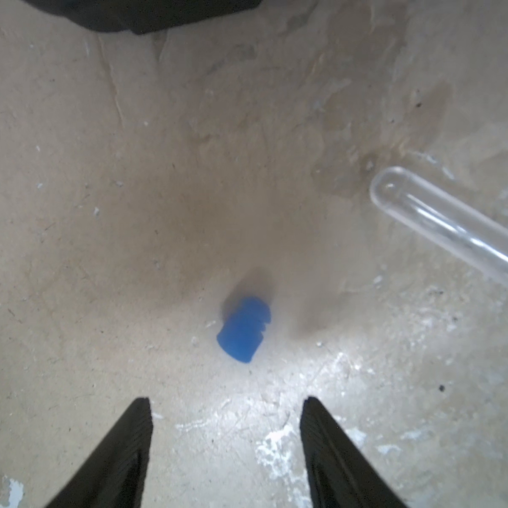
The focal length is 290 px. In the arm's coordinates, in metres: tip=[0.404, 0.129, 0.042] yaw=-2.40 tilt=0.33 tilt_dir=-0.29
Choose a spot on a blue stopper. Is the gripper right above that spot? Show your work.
Blue stopper: pixel (244, 327)
Spot straight below the gripper: (238, 365)
Offset right in the image ≈ 0.003 m
Offset up in the image ≈ 0.023 m
Image right, in the arm's axes = (cos(yaw), sin(yaw)) = (cos(-2.40), sin(-2.40)) = (-0.737, -0.675)
Image up, in the arm's axes = (-sin(yaw), cos(yaw)) = (0.675, -0.737)
Move = offset right · image right + offset up · image up = 0.003 · (-0.737, -0.675) + 0.023 · (0.675, -0.737) = (0.013, -0.019) m
Goal = tip + move = (0.404, 0.129) + (0.013, -0.019) = (0.417, 0.110) m
Distance to move = √(0.013² + (-0.019)²) = 0.023 m
Lined up (within 0.02 m)? 0.023 ≥ 0.02, so no
